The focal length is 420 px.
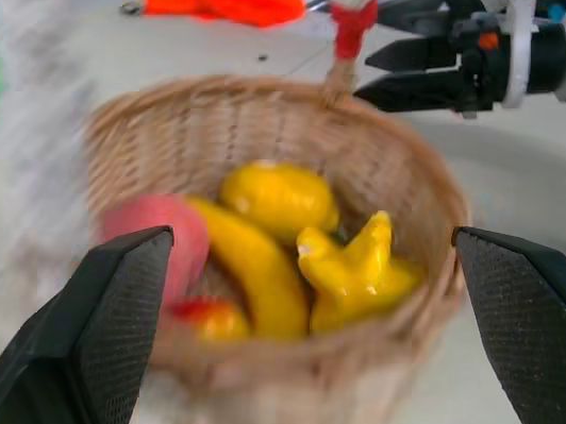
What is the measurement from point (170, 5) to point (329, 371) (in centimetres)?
69.5

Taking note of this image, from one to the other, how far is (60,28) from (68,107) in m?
0.015

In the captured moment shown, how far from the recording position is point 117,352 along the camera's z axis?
0.071 m

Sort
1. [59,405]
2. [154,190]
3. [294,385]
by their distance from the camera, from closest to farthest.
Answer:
1. [59,405]
2. [294,385]
3. [154,190]

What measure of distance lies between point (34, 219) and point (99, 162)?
14.3 centimetres

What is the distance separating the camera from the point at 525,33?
26.8cm

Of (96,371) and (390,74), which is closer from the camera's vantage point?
(96,371)

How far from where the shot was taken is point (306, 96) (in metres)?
0.259

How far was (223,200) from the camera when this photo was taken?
266 millimetres

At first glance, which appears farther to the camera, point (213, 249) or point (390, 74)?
point (390, 74)

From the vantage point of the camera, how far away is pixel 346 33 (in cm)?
22.2

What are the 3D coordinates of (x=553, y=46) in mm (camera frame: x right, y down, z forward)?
(175, -107, 272)

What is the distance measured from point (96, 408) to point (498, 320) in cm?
7.5

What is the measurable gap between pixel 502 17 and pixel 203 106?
20.4 centimetres

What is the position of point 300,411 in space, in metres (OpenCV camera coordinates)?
(0.005, 0.063, 0.131)

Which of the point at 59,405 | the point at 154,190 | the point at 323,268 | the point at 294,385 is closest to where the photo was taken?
the point at 59,405

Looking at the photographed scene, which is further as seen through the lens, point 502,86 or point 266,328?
point 502,86

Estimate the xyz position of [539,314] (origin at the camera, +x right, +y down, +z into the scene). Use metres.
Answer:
(0.043, 0.017, 0.071)

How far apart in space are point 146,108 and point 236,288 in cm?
11.4

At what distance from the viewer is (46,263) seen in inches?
3.94

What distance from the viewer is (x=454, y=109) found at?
0.306m

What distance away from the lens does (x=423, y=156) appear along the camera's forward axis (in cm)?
22.5

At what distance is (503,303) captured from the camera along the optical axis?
0.082 metres
